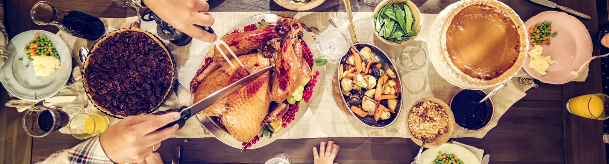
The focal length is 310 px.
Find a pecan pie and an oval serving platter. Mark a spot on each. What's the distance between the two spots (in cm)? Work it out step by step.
Pecan pie: at (128, 73), depth ≈ 89.5 cm
Oval serving platter: at (302, 104), depth ≈ 94.8 cm
Difference in the image plane ≈ 51.1 cm
Depth difference = 94.8 - 89.5 = 5.3 cm
Straight-line distance = √(difference in the image plane² + depth difference²) = √(51.1² + 5.3²) = 51.4 cm
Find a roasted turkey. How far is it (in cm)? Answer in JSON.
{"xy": [260, 90], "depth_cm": 88.7}
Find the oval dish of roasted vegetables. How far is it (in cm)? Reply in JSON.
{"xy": [370, 85], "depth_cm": 94.7}
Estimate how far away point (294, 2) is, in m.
0.924
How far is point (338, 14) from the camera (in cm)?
102.4
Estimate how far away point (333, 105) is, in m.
1.029
